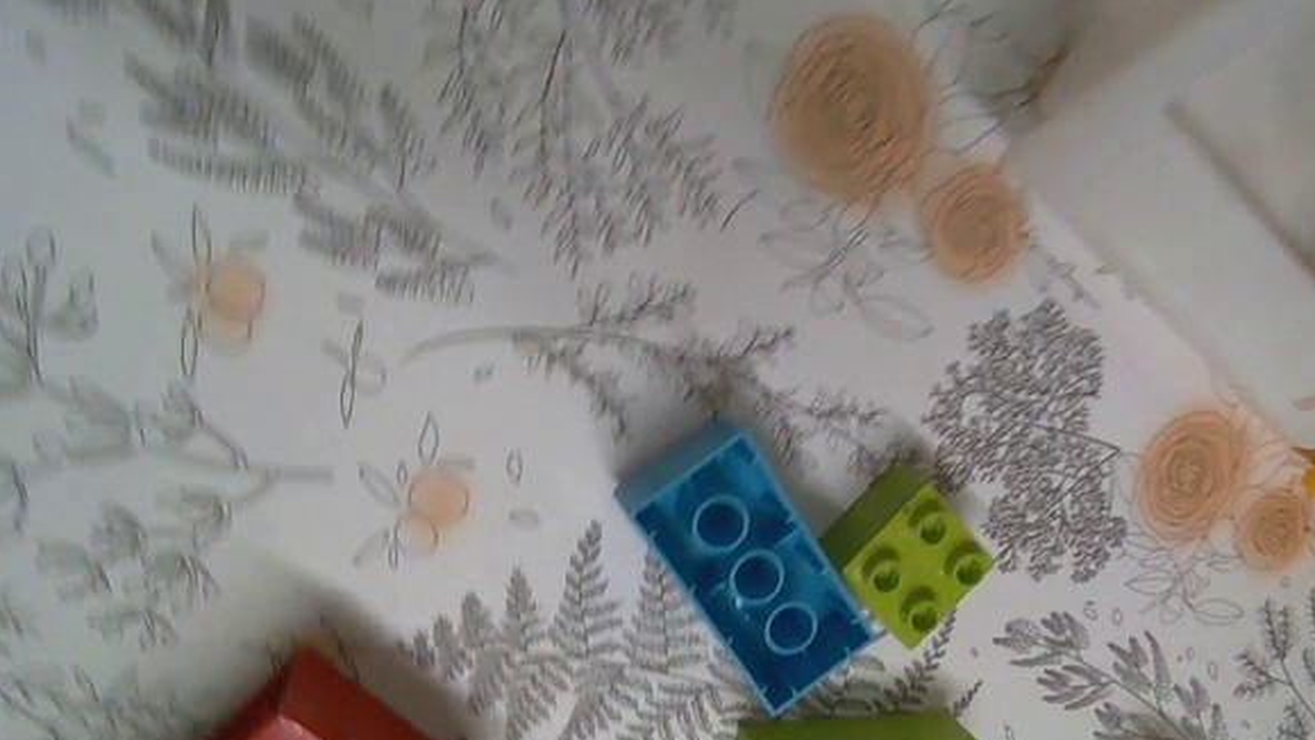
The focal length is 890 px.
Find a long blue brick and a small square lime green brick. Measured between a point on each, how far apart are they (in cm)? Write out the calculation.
Long blue brick: at (748, 568), depth ≈ 20.5 cm
Small square lime green brick: at (909, 552), depth ≈ 21.5 cm
Offset across the image ≈ 4.0 cm
Depth offset = 21.5 - 20.5 = 1.0 cm
Total distance = √(offset across the image² + depth offset²) = √(4.0² + 1.0²) = 4.1 cm
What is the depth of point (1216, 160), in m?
0.233
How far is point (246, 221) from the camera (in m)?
0.173
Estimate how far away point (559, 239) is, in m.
0.191
